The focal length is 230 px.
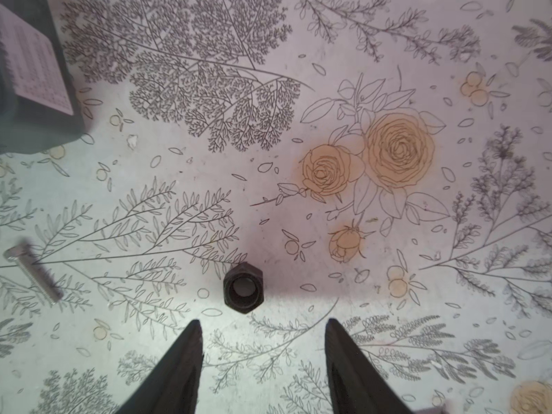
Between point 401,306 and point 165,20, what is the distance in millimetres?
198

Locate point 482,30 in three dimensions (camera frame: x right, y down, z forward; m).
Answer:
(0.112, -0.090, 0.131)

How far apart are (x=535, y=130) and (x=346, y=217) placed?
0.376ft

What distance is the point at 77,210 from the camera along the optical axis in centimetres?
12.3

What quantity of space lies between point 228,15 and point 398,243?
5.91 inches

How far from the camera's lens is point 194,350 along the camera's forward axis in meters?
0.09

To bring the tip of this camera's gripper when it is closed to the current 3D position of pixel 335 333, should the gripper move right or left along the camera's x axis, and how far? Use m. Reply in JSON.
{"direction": "right", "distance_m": 0.026}

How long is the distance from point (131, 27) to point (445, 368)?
25.2 cm

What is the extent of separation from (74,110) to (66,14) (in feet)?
0.17

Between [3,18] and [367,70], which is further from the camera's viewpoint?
[367,70]

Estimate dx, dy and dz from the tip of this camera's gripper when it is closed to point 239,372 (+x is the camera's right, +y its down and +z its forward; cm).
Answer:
(-1.7, 4.0, 3.9)

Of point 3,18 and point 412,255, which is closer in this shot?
point 3,18

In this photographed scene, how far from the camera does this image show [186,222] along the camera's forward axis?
0.13 meters

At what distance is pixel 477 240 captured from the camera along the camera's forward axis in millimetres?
139

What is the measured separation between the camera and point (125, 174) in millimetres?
124

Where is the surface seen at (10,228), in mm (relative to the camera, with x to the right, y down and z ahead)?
(-149, 11, 121)

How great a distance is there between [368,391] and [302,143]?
10.3 centimetres

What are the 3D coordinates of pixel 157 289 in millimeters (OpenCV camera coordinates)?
(-68, 44, 129)

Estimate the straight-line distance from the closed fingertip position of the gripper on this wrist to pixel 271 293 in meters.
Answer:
0.04

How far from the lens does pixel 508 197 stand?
13.9 cm

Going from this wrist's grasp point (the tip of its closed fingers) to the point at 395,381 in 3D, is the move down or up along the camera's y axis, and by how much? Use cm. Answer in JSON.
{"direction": "down", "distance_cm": 4.6}

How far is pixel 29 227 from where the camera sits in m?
0.12

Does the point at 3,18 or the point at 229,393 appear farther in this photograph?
the point at 229,393

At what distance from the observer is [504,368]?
0.14 meters

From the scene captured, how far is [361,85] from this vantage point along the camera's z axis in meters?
0.13
